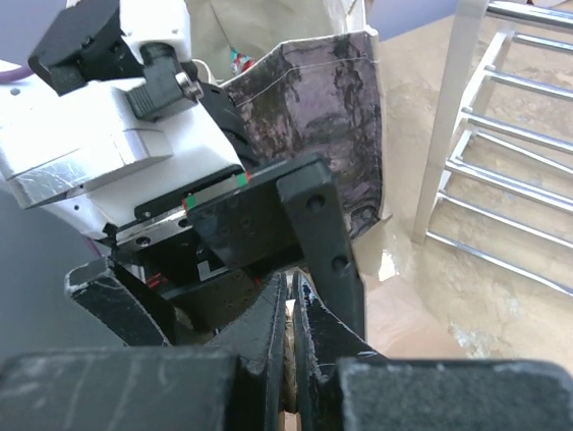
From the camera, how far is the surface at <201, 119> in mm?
about 156 mm
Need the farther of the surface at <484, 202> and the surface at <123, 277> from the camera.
the surface at <484, 202>
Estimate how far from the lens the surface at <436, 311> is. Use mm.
about 489 mm
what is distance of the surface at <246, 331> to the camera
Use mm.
about 87 mm
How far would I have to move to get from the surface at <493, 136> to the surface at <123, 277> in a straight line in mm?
about 565 mm
